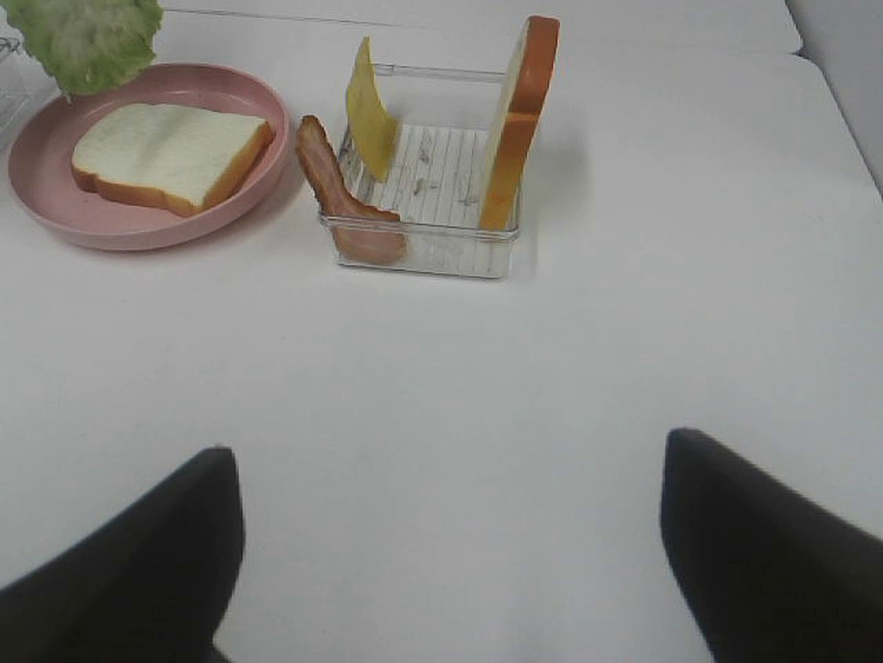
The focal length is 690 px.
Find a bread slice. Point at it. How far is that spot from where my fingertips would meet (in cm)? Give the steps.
Where the fingertips would meet: pixel (442, 486), depth ≈ 12.0 cm
Bread slice: pixel (173, 158), depth ≈ 51.2 cm
Forward = object depth − fingertip depth = 51.2 − 12.0 = 39.2 cm
Right of the fingertips ≈ -19.8 cm
Down from the fingertips ≈ -14.1 cm
Total distance = √(forward² + right² + down²) = √(39.2² + (-19.8)² + (-14.1)²) = 46.1 cm
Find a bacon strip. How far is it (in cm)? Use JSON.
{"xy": [375, 247], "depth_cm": 46.3}
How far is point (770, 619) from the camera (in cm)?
8.5
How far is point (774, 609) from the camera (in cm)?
8.3
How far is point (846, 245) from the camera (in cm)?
50.3
